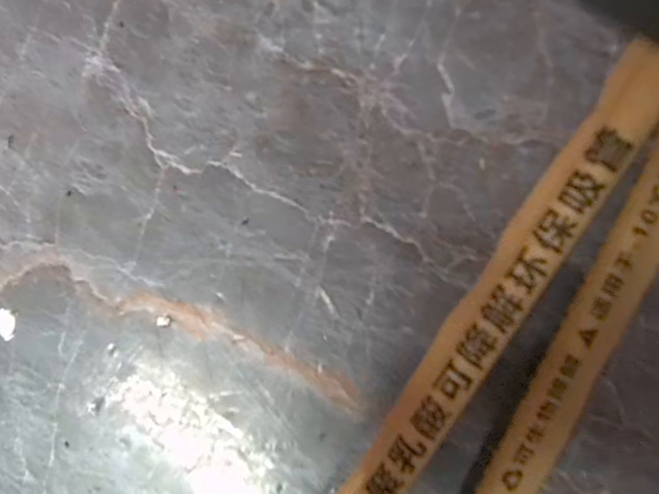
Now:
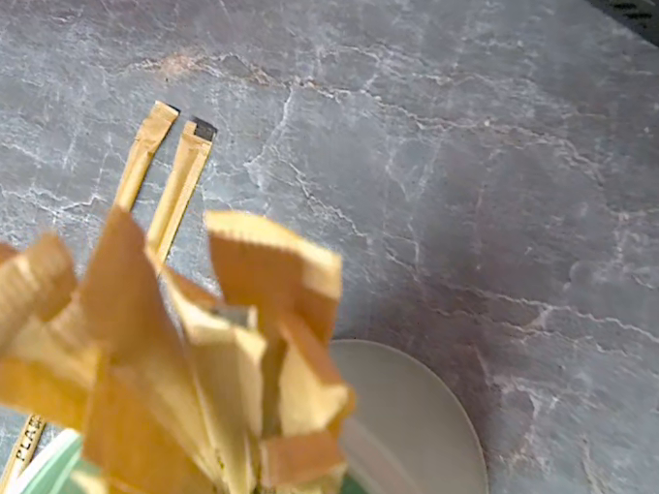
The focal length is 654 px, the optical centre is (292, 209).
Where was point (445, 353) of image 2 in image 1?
out of view
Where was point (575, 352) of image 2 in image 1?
out of view
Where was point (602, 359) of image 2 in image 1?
out of view
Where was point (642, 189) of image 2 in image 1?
out of view
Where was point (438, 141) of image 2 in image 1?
out of view
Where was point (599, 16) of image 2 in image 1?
out of view
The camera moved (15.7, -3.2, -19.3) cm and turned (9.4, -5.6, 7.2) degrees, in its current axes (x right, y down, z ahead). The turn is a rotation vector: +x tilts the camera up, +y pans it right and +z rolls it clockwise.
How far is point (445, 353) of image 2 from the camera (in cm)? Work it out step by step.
In image 1: out of view, so can't triangulate
Depth by eye ≈ 26.6 cm
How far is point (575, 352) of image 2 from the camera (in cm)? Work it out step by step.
In image 1: out of view, so can't triangulate
Depth by eye ≈ 25.2 cm
